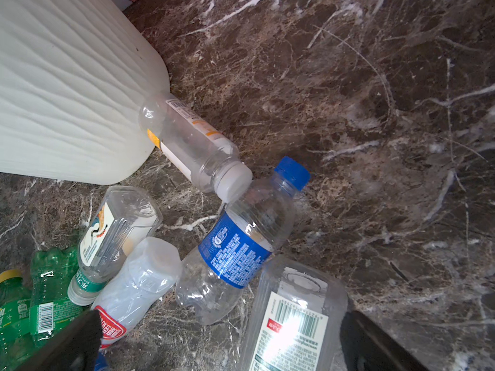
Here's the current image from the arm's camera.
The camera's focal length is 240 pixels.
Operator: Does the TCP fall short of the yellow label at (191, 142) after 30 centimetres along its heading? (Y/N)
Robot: N
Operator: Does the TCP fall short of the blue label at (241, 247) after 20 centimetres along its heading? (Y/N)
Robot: N
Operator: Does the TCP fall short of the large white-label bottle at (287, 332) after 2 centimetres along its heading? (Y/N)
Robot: Y
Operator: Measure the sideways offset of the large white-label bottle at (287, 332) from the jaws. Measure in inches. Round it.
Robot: It's 2 inches right.
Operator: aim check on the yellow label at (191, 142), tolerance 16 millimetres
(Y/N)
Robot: N
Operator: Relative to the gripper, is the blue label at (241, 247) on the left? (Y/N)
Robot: N
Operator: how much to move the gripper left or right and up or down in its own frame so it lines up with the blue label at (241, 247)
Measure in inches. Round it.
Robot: Go 1 inch right and 2 inches down.
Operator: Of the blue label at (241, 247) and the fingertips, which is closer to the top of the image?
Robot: The blue label at (241, 247) is nearer the top of the image than the fingertips.
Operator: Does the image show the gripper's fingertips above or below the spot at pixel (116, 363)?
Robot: In the image, the gripper's fingertips are above the spot at pixel (116, 363).
